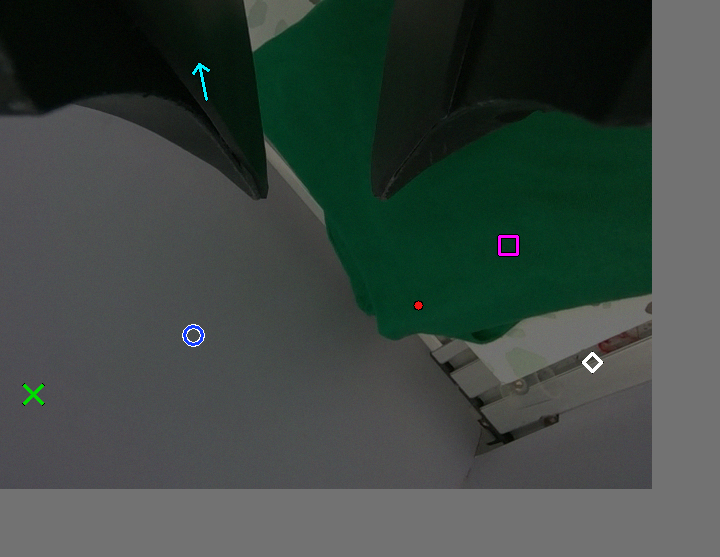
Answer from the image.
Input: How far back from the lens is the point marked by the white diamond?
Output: 8.6 inches, roughly.
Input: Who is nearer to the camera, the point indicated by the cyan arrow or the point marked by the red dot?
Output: The point indicated by the cyan arrow.
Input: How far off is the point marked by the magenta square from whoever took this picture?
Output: It's about 7.8 inches away.
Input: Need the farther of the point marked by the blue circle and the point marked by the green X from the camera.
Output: The more distant is the point marked by the blue circle.
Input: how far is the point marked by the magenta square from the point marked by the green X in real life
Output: approx 8.7 inches
